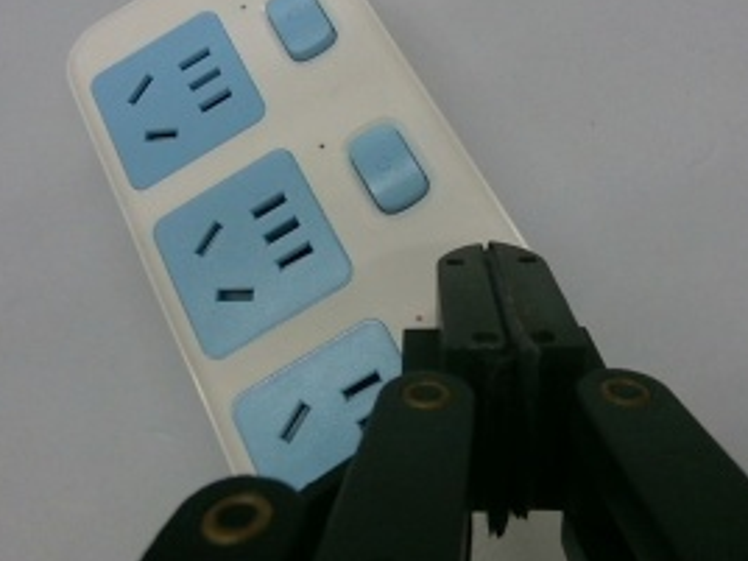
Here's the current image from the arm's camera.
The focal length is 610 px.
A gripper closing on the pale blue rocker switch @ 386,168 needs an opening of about 11 mm.
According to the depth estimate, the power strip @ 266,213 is 125 mm from the camera.
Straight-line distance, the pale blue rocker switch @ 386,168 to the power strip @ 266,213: 27 mm.
